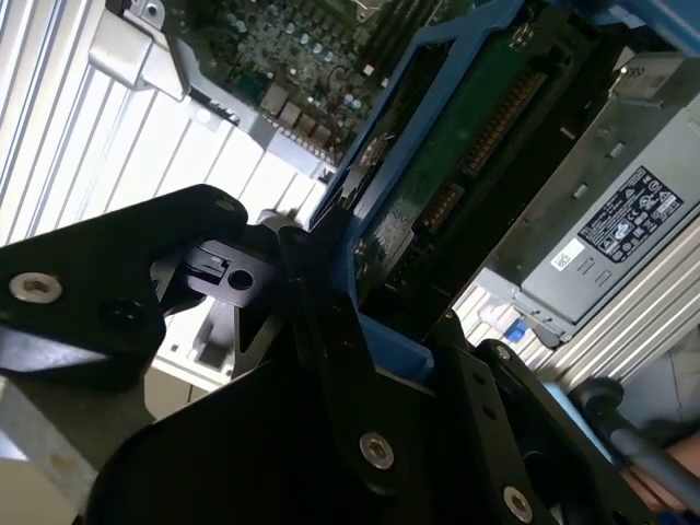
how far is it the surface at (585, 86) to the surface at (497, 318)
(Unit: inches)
12.7 inches

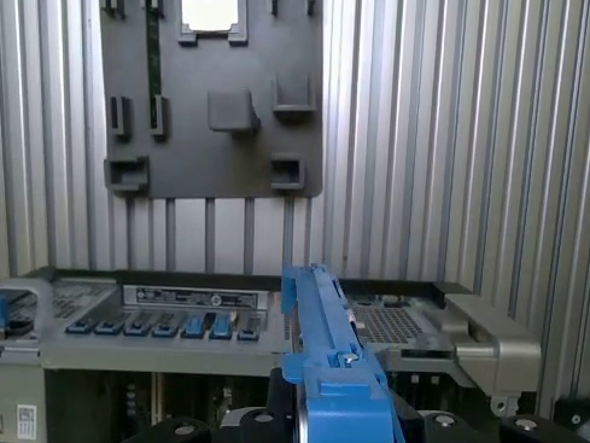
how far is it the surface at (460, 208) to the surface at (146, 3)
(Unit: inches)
14.1 inches

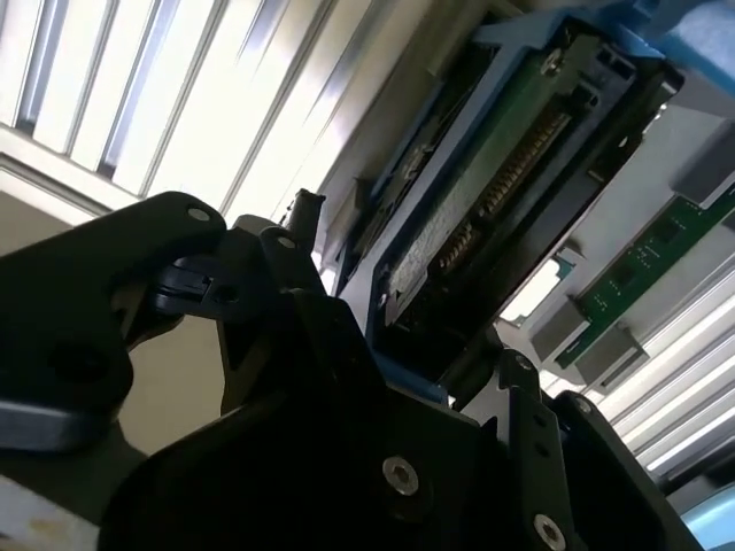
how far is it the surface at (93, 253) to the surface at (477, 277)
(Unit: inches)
2.8 inches

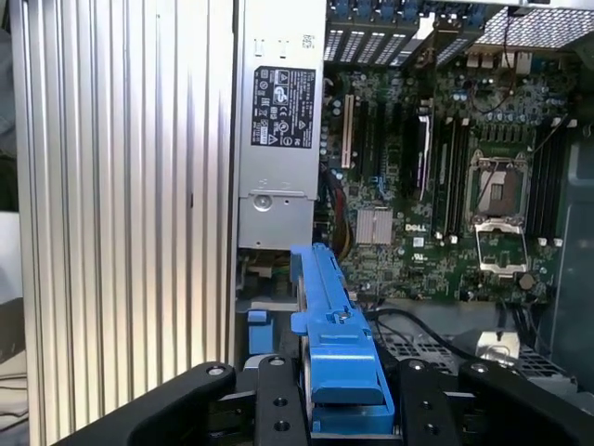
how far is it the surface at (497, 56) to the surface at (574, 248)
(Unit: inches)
10.1 inches

